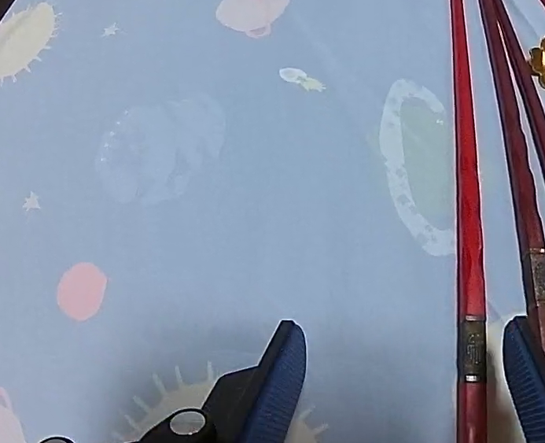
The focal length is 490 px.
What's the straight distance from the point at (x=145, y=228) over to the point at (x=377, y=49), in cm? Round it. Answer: 12 cm.
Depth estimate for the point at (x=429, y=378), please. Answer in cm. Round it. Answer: 13 cm.
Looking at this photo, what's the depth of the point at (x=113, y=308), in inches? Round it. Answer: 6 in.
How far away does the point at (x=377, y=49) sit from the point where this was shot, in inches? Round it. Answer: 8 in.
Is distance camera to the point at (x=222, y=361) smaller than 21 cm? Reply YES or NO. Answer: YES.
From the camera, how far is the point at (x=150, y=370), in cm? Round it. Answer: 14 cm.
